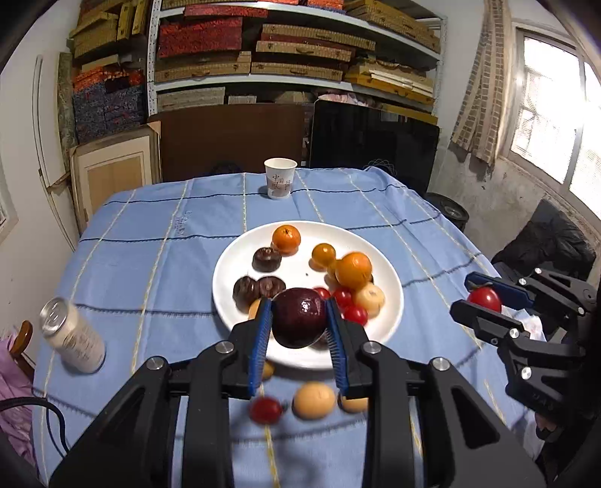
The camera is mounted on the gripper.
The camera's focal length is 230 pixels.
If the image is turned a quarter turn counterclockwise, does the red tomato seen at 485,297 end up lower or higher than the paper cup? -> Higher.
Approaching the red tomato seen at 485,297 to sweep it over to the paper cup: come at it from the left or right, in camera terms? -> Right.
Making a collage where they overlap and the real depth order is kept, which of the paper cup or the red tomato seen at 485,297 goes behind? -> The paper cup.
